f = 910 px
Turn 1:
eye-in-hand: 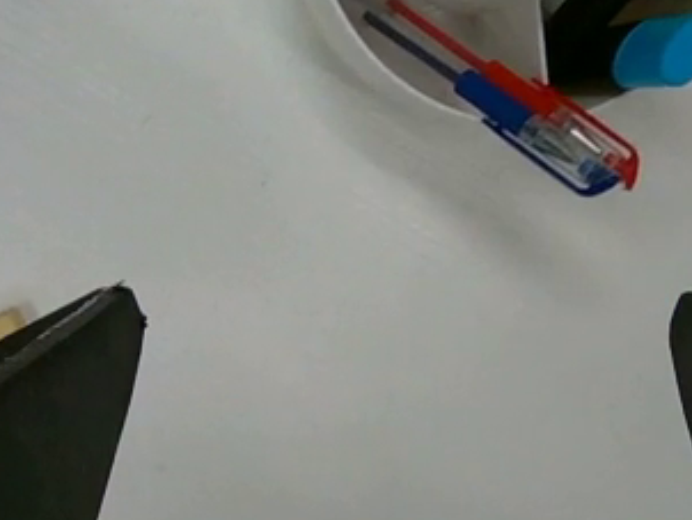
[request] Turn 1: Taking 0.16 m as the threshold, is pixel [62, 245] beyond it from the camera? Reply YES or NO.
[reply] YES
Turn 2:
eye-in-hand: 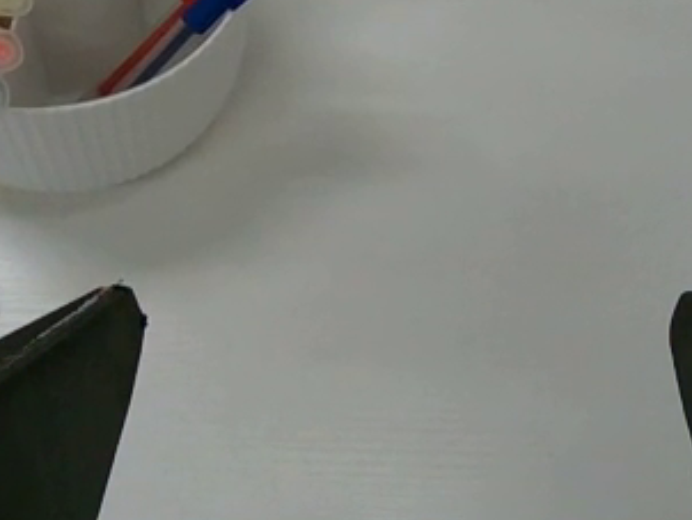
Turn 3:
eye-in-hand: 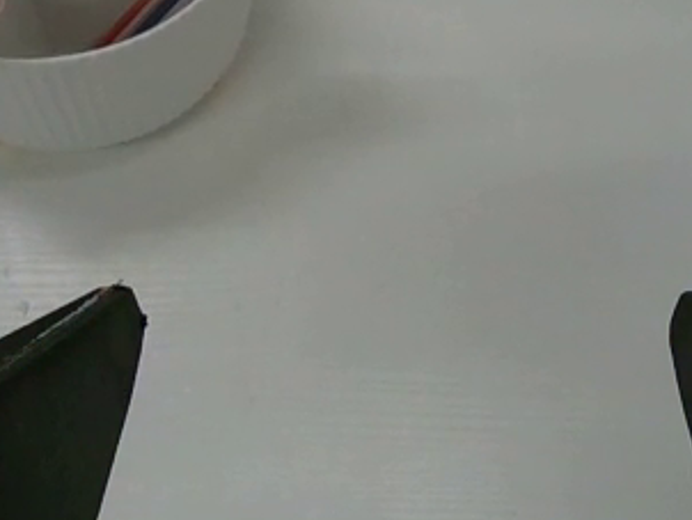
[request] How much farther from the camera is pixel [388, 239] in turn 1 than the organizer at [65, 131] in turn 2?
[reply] 0.09 m
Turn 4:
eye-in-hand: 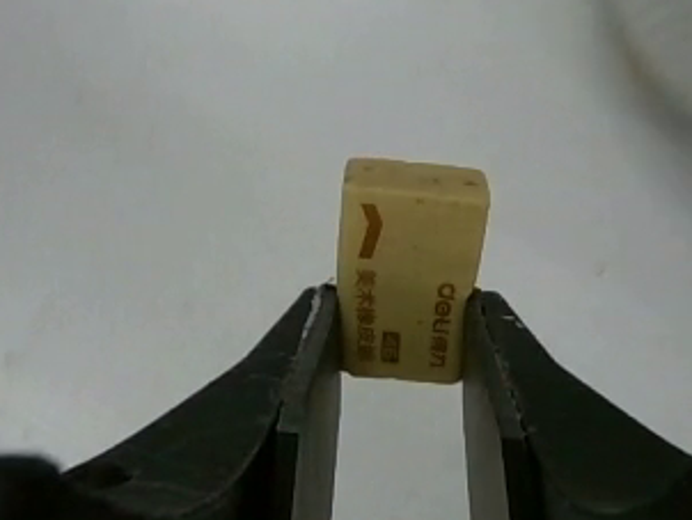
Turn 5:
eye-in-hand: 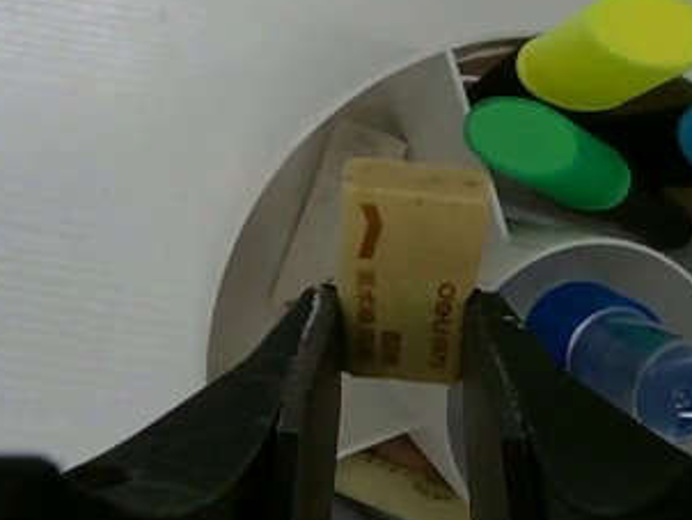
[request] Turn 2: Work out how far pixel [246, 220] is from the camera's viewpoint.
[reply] 0.39 m
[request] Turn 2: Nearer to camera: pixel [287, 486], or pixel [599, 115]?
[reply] pixel [287, 486]
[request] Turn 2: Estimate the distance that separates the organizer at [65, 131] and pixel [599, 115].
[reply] 0.25 m
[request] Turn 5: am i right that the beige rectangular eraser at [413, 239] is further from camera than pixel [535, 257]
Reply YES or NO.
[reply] NO
